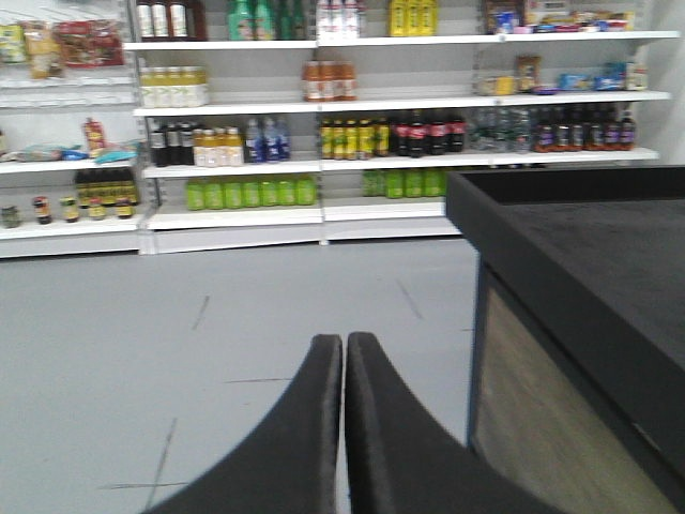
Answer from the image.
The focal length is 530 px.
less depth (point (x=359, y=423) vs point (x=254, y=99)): Point (x=359, y=423).
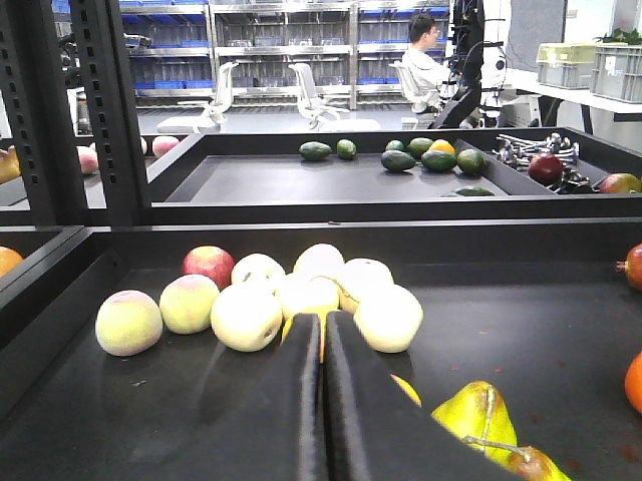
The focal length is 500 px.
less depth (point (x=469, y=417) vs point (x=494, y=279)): Point (x=469, y=417).
